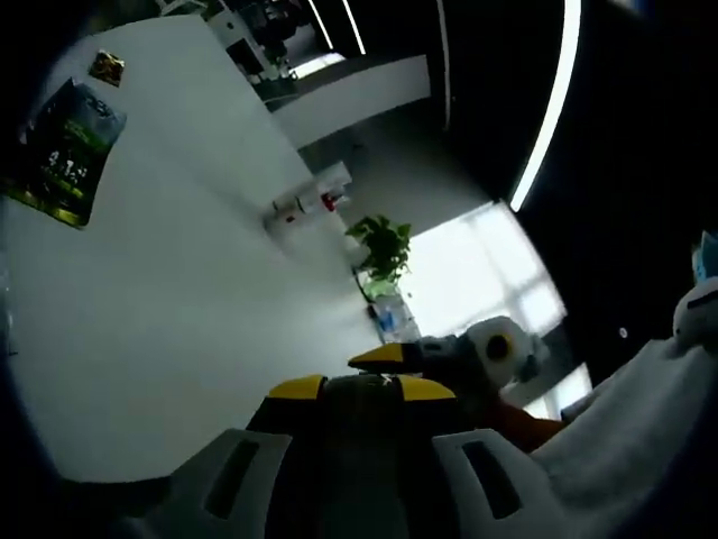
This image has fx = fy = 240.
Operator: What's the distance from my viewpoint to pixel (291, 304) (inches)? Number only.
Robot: 15.6
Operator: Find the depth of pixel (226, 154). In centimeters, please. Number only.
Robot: 35.6
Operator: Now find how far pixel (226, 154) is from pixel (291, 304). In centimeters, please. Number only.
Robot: 31.1
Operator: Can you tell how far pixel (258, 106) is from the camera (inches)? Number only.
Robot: 29.2
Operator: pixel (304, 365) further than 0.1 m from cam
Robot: yes
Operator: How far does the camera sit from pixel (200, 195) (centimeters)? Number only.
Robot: 25.0
